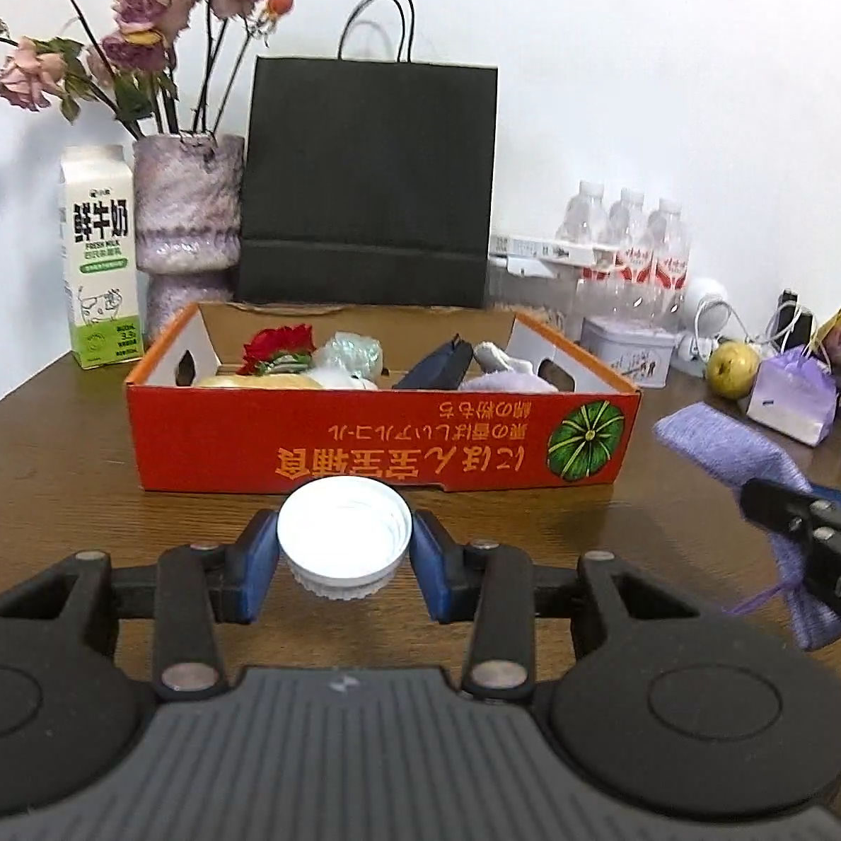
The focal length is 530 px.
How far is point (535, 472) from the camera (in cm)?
32.2
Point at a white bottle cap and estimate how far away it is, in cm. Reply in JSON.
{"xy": [342, 529], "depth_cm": 14.8}
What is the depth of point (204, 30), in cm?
51.8
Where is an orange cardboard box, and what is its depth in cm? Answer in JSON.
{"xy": [201, 440], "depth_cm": 29.2}
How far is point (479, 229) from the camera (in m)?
0.496
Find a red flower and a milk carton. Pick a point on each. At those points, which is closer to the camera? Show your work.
Red flower: at (283, 341), depth ~ 35.4 cm
Milk carton: at (99, 245), depth ~ 47.0 cm
Compare the depths: 35.4 < 47.0
Closer to the camera: red flower
